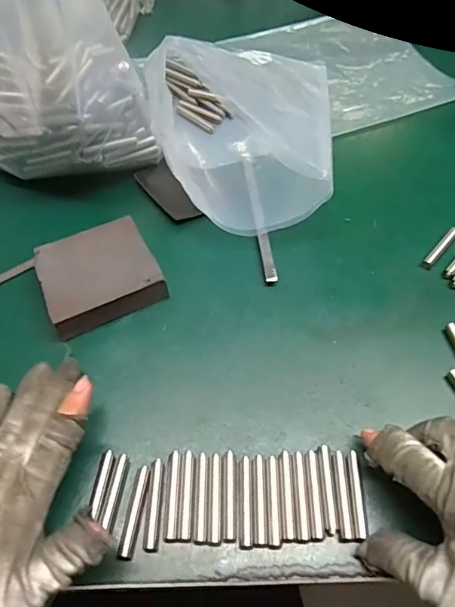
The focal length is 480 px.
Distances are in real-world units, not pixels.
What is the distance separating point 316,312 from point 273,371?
0.057m

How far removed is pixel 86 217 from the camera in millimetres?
426

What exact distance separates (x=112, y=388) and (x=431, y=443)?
0.637 ft

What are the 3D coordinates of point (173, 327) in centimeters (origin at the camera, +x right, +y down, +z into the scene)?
(-3.9, 1.7, 34.4)

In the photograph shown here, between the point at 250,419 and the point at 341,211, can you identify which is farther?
the point at 341,211

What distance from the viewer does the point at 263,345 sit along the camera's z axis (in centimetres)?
33.4

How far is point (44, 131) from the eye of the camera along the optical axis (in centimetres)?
35.4

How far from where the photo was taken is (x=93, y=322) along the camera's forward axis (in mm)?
340

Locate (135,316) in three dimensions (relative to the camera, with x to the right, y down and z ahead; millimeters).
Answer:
(-67, 10, 349)

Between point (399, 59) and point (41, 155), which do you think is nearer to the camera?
point (41, 155)

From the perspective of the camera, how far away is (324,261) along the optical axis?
0.374 meters

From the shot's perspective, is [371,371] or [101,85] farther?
[101,85]

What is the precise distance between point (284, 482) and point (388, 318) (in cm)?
14.2

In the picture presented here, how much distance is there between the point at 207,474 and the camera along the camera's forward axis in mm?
282

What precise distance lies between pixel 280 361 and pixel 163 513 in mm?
122

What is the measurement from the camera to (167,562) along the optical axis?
260 millimetres

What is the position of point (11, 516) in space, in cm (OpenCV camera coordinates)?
(-10.7, 10.6, 23.7)

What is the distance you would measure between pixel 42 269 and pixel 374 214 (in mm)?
270

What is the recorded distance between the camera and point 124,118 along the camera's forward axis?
0.385 m

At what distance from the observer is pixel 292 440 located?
0.976ft

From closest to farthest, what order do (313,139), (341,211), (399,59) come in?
(313,139)
(341,211)
(399,59)

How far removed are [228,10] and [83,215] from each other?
1.999ft

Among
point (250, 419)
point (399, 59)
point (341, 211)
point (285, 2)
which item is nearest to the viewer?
point (250, 419)
